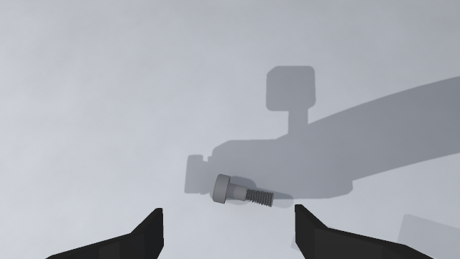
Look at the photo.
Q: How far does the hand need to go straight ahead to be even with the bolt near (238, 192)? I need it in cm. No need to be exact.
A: 6 centimeters
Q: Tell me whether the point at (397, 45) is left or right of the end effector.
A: right
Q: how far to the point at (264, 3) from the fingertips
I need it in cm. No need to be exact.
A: 25 centimeters
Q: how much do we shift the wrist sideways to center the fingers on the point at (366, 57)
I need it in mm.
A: 142 millimeters right
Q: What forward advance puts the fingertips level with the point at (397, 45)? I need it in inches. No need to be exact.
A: 5 inches
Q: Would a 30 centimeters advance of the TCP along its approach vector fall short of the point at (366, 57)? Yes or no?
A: no
